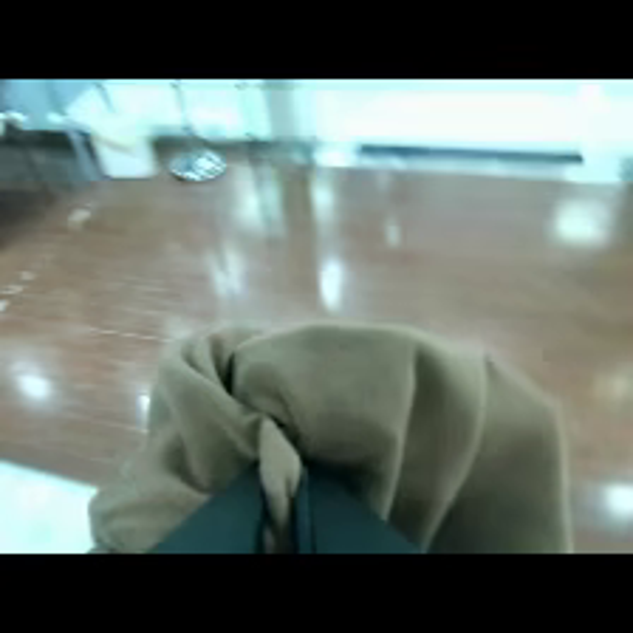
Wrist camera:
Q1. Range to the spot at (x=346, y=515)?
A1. 6.0 inches or so.

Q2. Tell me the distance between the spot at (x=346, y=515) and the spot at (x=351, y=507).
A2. About 0.1 inches, straight-line.

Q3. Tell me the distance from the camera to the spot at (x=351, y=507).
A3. The spot at (x=351, y=507) sits about 6.0 inches away.

